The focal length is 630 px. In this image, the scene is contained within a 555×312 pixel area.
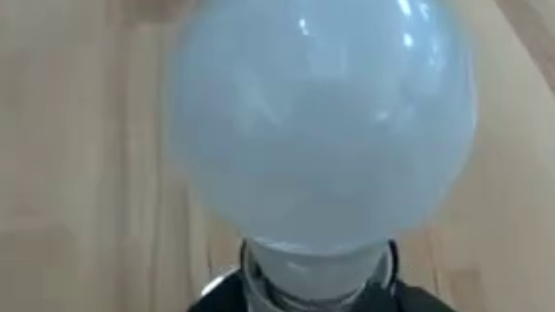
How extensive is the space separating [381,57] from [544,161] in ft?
0.723

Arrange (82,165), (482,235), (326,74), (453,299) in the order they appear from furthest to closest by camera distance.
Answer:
(82,165)
(482,235)
(453,299)
(326,74)

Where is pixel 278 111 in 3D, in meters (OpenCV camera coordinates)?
(0.000, -0.006, 0.095)

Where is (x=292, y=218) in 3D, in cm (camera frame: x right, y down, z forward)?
(0.3, 1.0, 10.2)

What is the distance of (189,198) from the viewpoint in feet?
0.900

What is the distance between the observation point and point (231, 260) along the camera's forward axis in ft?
0.824

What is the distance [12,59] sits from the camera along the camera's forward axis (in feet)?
1.125

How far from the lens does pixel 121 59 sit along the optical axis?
1.124 ft

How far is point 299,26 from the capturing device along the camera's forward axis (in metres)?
0.095

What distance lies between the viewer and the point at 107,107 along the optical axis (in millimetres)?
316

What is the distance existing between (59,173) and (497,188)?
19.3 cm

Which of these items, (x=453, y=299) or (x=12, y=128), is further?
(x=12, y=128)

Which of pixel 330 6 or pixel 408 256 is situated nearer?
pixel 330 6

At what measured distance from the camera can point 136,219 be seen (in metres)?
0.267

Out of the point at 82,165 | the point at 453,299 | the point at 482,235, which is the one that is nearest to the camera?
the point at 453,299

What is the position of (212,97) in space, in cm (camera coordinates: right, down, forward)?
(-0.9, -0.9, 9.9)

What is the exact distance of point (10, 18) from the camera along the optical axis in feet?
1.205

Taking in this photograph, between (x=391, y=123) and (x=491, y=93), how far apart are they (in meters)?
0.245

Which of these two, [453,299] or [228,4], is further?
[453,299]

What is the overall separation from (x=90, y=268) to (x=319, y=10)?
185 millimetres

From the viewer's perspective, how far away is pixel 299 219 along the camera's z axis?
10.2 cm
